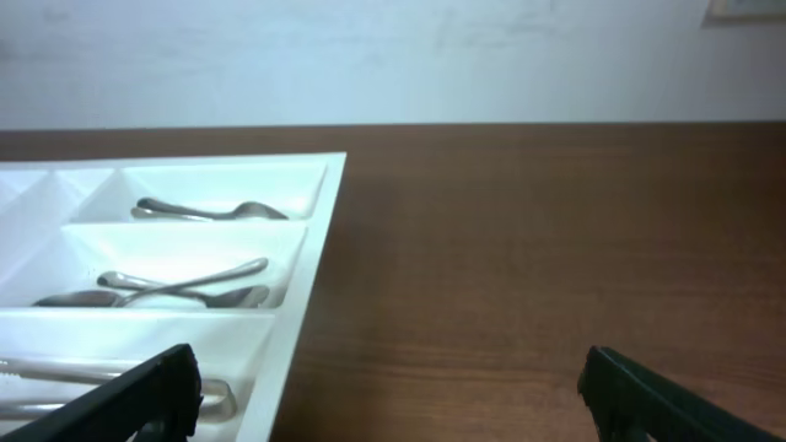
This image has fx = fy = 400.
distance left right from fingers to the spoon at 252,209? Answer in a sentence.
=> To line the gripper up with the spoon at 252,209, it needs to move 151 millimeters left.
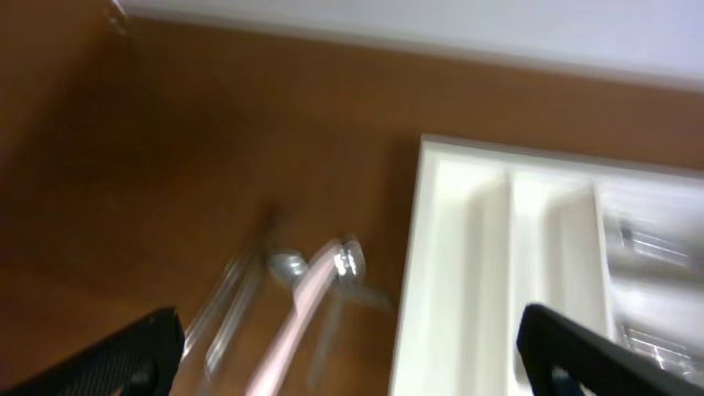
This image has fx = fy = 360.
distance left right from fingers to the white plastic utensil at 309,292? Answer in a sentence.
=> To line the gripper up with the white plastic utensil at 309,292, it needs to move 45 millimeters left.
